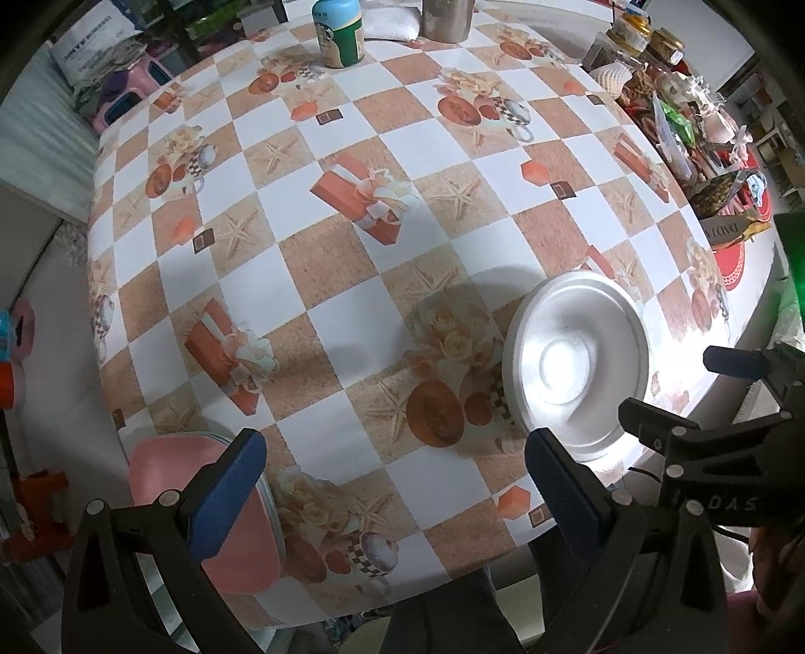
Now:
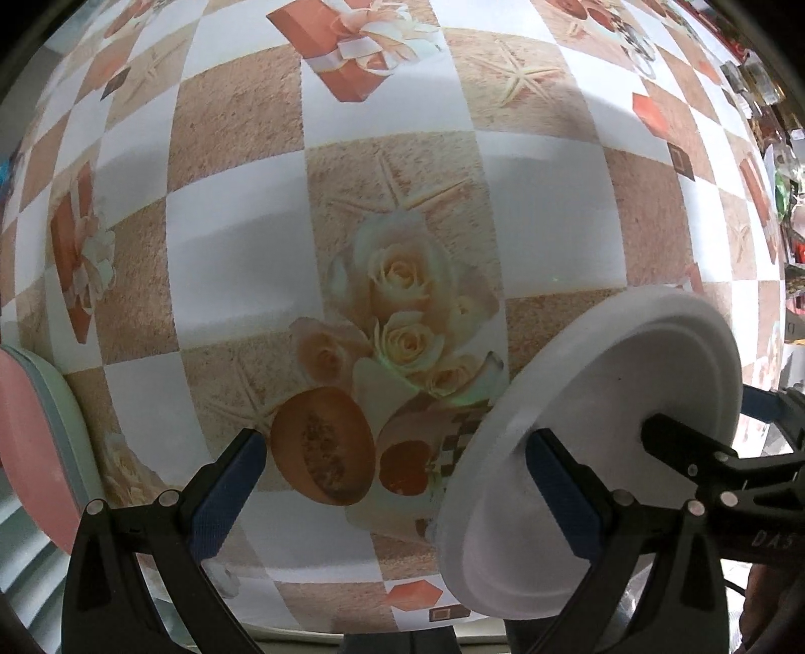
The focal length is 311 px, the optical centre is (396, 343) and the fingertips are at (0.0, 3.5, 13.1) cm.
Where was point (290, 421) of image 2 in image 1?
[414, 403]
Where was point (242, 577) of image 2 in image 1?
[400, 540]
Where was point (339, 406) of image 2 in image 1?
[436, 387]
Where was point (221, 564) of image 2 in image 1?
[382, 536]
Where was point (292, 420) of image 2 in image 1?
[415, 403]
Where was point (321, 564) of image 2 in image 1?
[451, 498]
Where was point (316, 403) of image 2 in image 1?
[424, 389]
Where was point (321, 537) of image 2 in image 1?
[446, 475]
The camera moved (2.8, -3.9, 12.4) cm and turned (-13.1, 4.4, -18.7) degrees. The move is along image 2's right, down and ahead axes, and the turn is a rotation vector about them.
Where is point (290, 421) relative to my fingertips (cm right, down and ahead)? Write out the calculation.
Same point in image 1: (414, 403)
Lens distortion: small
With the camera's turn undone = (414, 403) rotated by (13.1, -4.4, 18.7) degrees = (382, 331)
Parallax in x = 382 - 290 = 92 px
Pixels from centre = 382 - 396 = -14 px
Depth = (focal length * move right - pixels from centre * move ahead) / parallax = (311 * 2.8 - (-14) * 12.4) / 92 = (870.8 - (-173.6)) / 92 = 1044.4 / 92 = 11.4 cm
Right of the camera ~ -4.1 cm
Down from the camera ~ 3.0 cm
From the fingertips = (right, down, depth) - fingertips = (-4.1, 3.0, 11.4) - (0.0, 3.5, 13.1) = (-4.1, -0.5, -1.7) cm
Would closing now pinch that exact spot? maybe
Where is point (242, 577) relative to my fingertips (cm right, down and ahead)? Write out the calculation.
Same point in image 1: (400, 540)
Lens distortion: too large to triangulate
Estimated depth ~ 12.6 cm
Right of the camera ~ -9.0 cm
Down from the camera ~ 13.6 cm
From the fingertips = (right, down, depth) - fingertips = (-9.0, 13.6, 12.6) - (0.0, 3.5, 13.1) = (-9.0, 10.1, -0.5) cm
Would closing now pinch that exact spot? no
